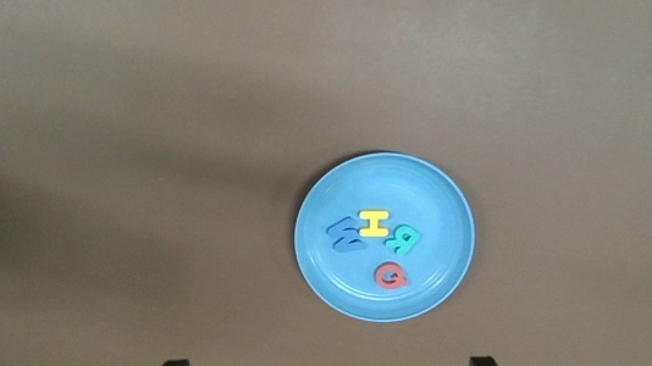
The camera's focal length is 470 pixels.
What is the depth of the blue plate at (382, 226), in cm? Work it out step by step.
Actual span: about 19.7 cm
Edges: (294, 237), (474, 237)
Apparent span = 474 - 294 = 180 px
Distance from the camera = focal length * actual span / apparent span = 470 * 19.7 / 180 = 51.4 cm
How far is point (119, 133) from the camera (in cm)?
51.0
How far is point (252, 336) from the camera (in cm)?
57.3
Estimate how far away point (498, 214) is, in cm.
53.4
